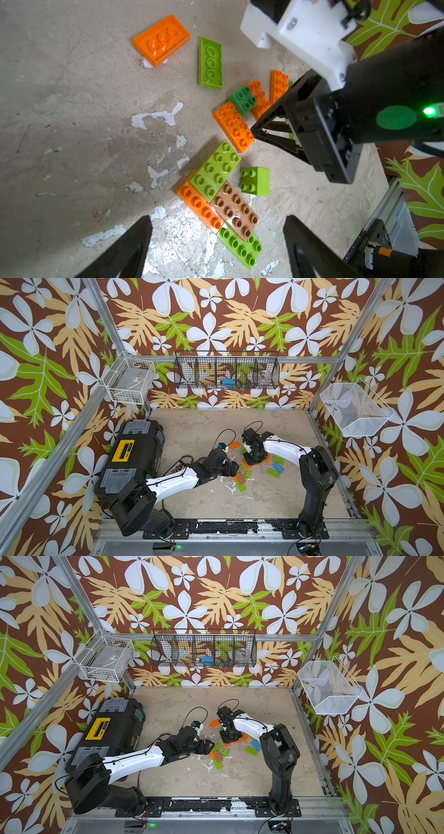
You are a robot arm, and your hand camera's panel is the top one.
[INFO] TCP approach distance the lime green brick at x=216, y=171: 8 centimeters
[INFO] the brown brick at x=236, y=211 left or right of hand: right
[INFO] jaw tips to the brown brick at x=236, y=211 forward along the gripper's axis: 6 centimeters
